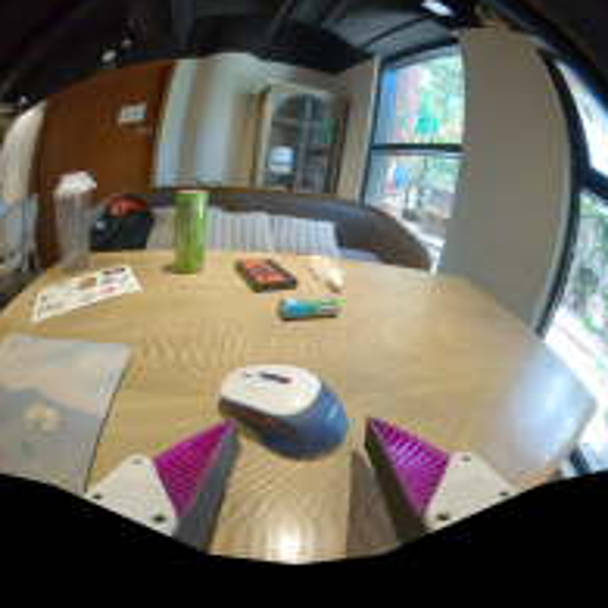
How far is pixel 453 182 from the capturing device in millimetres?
1437

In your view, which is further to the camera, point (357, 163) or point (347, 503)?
point (357, 163)

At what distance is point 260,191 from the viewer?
4.769 ft

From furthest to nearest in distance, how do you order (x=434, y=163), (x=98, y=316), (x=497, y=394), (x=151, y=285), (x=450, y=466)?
(x=434, y=163) > (x=151, y=285) > (x=98, y=316) > (x=497, y=394) > (x=450, y=466)

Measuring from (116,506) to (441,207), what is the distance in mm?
1940

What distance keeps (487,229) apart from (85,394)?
149.7 cm

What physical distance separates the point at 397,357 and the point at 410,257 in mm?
1063

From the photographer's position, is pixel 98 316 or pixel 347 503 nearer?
pixel 347 503

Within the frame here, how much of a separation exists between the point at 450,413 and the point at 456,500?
0.215 meters

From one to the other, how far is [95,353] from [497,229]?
1.466 meters

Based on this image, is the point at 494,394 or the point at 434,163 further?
the point at 434,163

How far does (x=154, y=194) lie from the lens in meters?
1.341

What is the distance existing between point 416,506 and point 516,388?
0.356 m

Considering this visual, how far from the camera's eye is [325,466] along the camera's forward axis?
0.592 feet

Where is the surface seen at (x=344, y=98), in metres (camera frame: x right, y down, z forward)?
(0.438, -2.163, 2.215)

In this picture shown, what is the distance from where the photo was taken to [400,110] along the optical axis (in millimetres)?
1825

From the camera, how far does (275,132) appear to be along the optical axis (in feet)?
7.321

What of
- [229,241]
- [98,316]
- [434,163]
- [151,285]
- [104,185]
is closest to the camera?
[98,316]

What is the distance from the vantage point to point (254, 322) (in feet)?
1.156

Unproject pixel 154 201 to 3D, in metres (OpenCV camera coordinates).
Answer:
(-0.865, -0.613, 1.337)

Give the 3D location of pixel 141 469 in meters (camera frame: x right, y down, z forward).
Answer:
(-0.066, 0.066, 0.080)

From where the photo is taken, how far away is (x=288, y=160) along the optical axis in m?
2.339

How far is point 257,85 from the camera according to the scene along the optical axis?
7.345 feet
